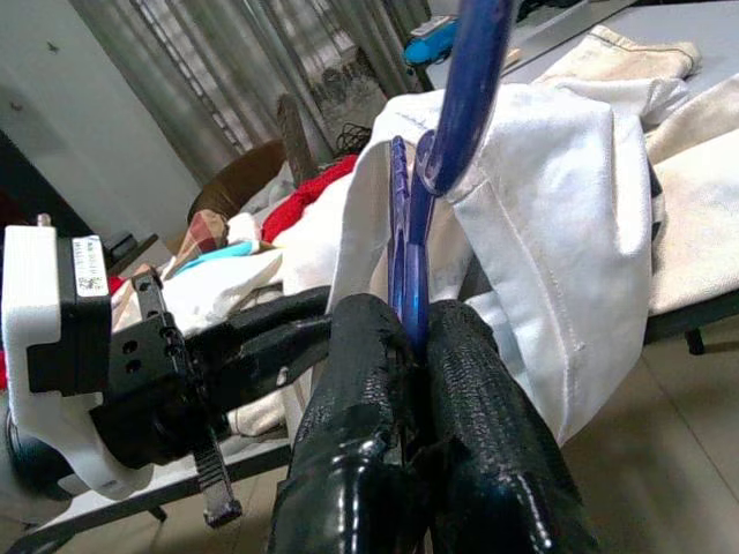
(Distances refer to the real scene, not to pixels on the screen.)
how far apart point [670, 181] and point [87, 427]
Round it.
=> Somewhere around 30cm.
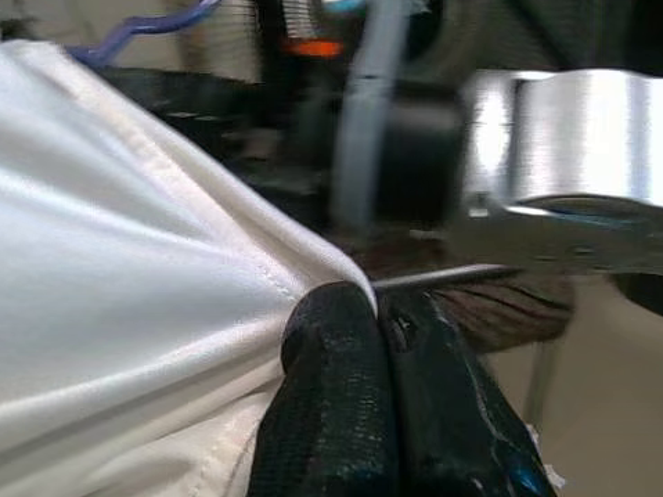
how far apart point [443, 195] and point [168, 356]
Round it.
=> Somewhere around 10cm.
